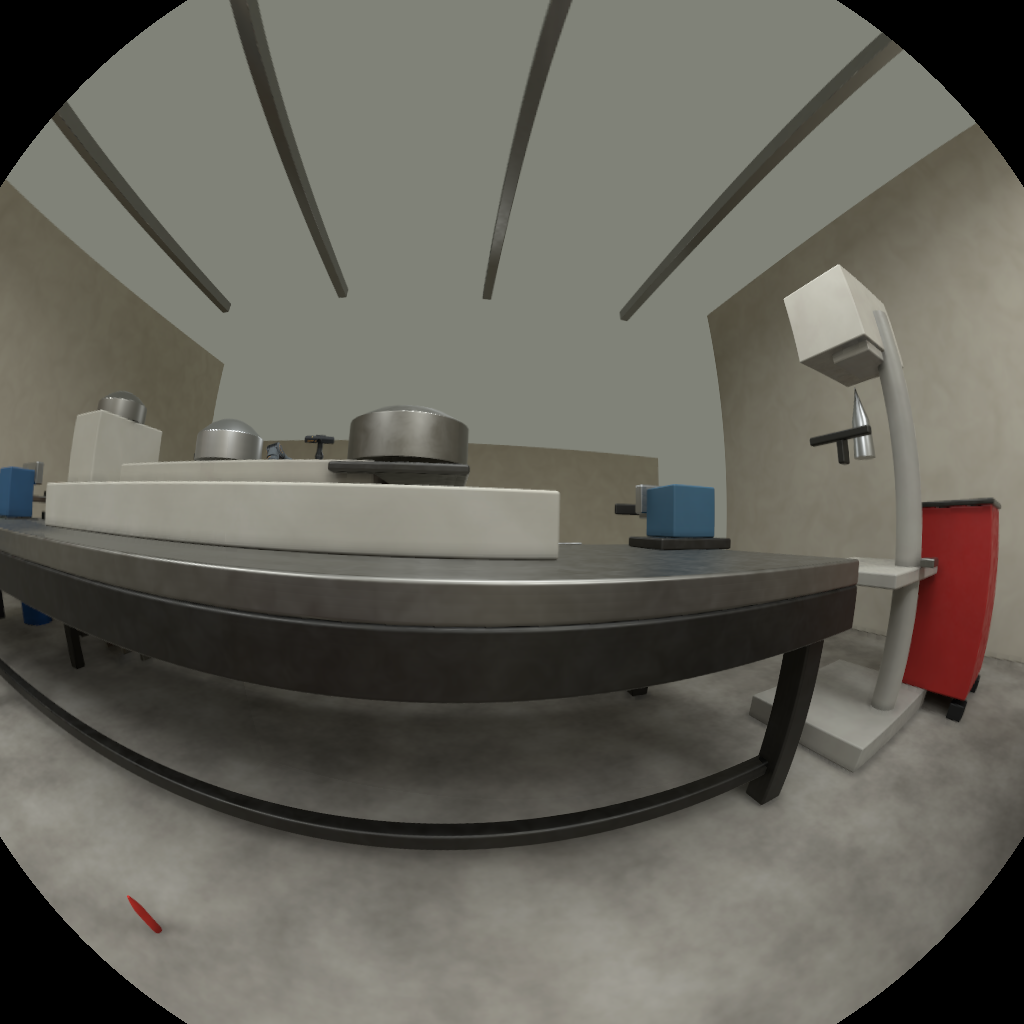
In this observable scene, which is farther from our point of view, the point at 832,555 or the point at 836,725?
the point at 832,555

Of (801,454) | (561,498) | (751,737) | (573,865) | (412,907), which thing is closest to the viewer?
(412,907)

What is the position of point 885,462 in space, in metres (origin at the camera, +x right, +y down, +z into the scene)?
(3.309, -0.439, 2.001)

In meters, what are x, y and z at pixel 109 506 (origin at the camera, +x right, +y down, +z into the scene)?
(-1.352, -0.018, 0.686)

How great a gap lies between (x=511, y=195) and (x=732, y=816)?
434.0 cm

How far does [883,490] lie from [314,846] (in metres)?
4.263

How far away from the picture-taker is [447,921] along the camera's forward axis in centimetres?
44.9

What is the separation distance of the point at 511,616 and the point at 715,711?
1.624m

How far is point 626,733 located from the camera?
139.3 centimetres

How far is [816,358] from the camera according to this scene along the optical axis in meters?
1.202

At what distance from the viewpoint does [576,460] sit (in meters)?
6.768

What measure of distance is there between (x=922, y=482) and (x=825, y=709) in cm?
232.3

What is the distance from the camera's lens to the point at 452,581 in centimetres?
56.1

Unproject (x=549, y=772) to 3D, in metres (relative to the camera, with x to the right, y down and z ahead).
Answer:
(0.142, 0.985, 1.134)

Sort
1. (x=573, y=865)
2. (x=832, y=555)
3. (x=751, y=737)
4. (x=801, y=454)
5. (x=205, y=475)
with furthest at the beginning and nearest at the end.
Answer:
(x=801, y=454) > (x=832, y=555) > (x=751, y=737) > (x=205, y=475) > (x=573, y=865)

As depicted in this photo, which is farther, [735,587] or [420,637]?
[735,587]

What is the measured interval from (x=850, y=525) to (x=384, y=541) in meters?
3.866

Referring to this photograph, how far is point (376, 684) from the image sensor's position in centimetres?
53.1

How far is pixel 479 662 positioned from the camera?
1.839 feet

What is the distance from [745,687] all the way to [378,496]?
2.183 metres

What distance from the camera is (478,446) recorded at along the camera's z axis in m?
6.477

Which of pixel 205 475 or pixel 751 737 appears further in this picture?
pixel 751 737

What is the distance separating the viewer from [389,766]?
1.101 metres
